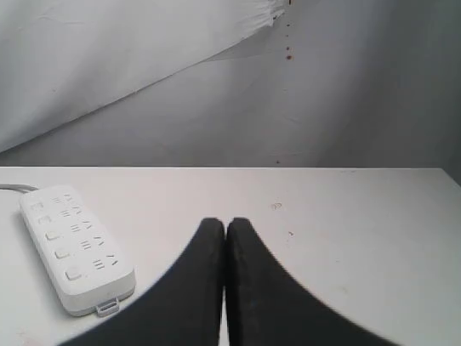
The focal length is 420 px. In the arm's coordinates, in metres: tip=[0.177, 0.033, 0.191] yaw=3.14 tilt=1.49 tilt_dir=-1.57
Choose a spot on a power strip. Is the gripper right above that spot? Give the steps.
Power strip: at (76, 251)
Spot straight below the gripper: below the picture
Offset right in the picture ≈ -0.156 m
Offset up in the picture ≈ 0.272 m
Picture right, in the arm's axes = (cos(yaw), sin(yaw)) = (cos(3.14), sin(3.14)) = (-1.000, 0.002)
Picture up, in the arm's axes = (-sin(yaw), cos(yaw)) = (-0.002, -1.000)
Move = offset right * picture right + offset up * picture up = -0.156 * (-1.000, 0.002) + 0.272 * (-0.002, -1.000) = (0.155, -0.272) m
Goal = tip + move = (0.177, 0.033) + (0.155, -0.272) = (0.332, -0.239) m
Length of the move = sqrt(0.155^2 + (-0.272)^2) = 0.313 m
Lined up (within 0.02 m)? 0.313 >= 0.02, so no
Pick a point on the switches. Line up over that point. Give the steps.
Switches: at (54, 236)
Spot straight below the gripper: below the picture
Offset right in the picture ≈ -0.190 m
Offset up in the picture ≈ 0.301 m
Picture right, in the arm's axes = (cos(yaw), sin(yaw)) = (cos(3.14), sin(3.14)) = (-1.000, 0.002)
Picture up, in the arm's axes = (-sin(yaw), cos(yaw)) = (-0.002, -1.000)
Move = offset right * picture right + offset up * picture up = -0.190 * (-1.000, 0.002) + 0.301 * (-0.002, -1.000) = (0.189, -0.301) m
Goal = tip + move = (0.177, 0.033) + (0.189, -0.301) = (0.366, -0.268) m
Length of the move = sqrt(0.189^2 + (-0.301)^2) = 0.355 m
Already lined up (within 0.02 m)? 0.355 >= 0.02, so no
